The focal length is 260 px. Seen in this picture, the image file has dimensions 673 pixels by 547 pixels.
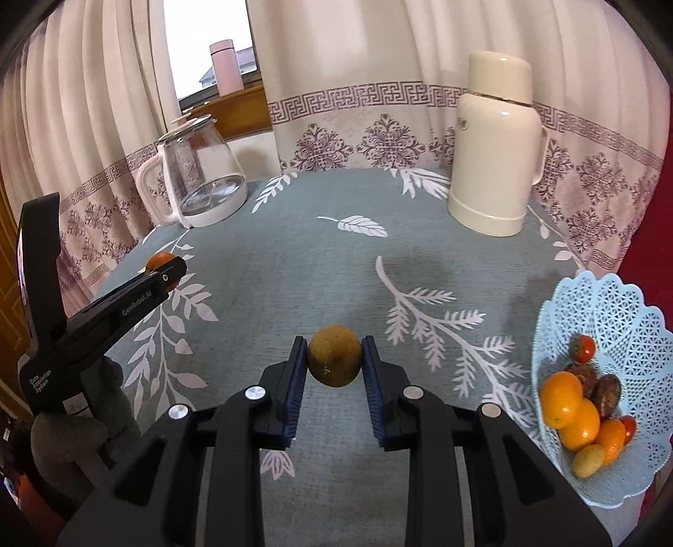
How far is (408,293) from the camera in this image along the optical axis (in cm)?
25.1

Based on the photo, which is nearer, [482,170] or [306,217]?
[482,170]

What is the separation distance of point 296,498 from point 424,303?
0.203 metres

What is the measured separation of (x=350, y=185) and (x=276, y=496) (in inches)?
17.68

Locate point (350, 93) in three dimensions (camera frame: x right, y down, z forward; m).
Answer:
(0.032, -0.378, 0.433)

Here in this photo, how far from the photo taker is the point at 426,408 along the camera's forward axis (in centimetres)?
6.9

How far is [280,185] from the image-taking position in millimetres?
483

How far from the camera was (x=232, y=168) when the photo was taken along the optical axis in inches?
16.96

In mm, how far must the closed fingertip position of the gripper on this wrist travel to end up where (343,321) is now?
112

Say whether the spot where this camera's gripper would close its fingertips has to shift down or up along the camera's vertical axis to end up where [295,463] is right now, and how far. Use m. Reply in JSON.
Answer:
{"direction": "down", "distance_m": 0.098}

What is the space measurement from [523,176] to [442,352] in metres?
0.248

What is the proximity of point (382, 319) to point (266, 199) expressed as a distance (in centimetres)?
33.4

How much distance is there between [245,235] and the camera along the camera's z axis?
1.218 ft

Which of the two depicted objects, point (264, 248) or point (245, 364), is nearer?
point (245, 364)

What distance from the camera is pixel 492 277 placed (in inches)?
9.78

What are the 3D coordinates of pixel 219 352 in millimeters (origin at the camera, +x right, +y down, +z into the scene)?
(-113, 74, 231)

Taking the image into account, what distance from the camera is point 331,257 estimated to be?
0.304 meters

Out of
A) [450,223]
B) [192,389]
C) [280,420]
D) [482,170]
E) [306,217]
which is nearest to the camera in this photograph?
[280,420]

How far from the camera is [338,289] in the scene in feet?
0.883

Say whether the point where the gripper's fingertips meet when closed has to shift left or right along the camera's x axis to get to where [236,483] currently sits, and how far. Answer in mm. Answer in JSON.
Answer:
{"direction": "left", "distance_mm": 23}

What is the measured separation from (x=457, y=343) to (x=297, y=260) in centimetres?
20.3

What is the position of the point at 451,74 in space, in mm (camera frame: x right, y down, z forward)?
(242, -417, 369)

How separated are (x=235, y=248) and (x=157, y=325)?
0.156 meters

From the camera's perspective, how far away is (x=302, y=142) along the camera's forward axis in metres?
0.496

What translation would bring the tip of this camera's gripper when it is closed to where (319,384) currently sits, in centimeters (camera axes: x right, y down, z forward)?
(-1.3, 5.0, 6.8)

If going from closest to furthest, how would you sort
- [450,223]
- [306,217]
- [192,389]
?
[192,389]
[450,223]
[306,217]

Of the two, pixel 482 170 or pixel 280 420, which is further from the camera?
pixel 482 170
